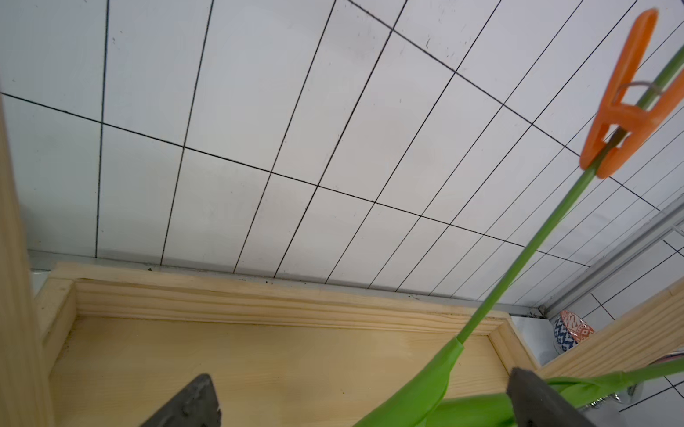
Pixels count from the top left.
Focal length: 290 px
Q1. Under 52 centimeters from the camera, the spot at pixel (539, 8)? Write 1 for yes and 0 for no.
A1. 1

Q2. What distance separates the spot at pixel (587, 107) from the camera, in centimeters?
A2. 33.7 centimeters

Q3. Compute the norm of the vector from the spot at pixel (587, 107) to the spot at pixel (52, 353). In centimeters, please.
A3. 54.5 centimeters

